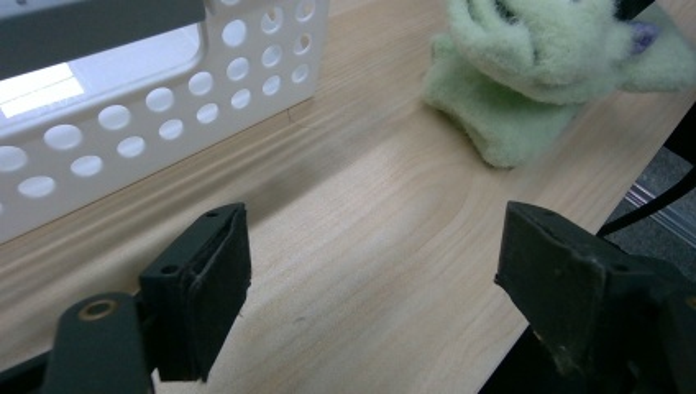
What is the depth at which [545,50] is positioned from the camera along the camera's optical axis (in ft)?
0.428

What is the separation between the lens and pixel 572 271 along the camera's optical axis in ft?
0.225

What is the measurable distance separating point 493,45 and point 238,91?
9.9 cm

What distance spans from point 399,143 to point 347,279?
75 mm

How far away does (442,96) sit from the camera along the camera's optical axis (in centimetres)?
17.5

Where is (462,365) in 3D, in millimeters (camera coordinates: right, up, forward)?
(40, -59, 125)

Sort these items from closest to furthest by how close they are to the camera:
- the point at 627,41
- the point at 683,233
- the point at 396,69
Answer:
the point at 627,41 < the point at 396,69 < the point at 683,233

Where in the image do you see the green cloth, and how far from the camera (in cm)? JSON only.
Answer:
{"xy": [524, 74], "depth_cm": 13.6}

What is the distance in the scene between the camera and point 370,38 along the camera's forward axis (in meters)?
0.217

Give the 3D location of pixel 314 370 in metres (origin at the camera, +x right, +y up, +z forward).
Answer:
(-0.011, -0.057, 0.117)

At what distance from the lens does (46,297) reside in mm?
114

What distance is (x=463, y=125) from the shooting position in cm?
17.4

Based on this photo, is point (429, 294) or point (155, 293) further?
point (429, 294)

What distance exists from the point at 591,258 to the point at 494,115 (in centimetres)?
11.2

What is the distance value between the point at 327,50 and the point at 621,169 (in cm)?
17.5

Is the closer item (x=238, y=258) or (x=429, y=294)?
(x=238, y=258)

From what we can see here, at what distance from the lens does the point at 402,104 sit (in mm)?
191

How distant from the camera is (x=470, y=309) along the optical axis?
0.136 meters
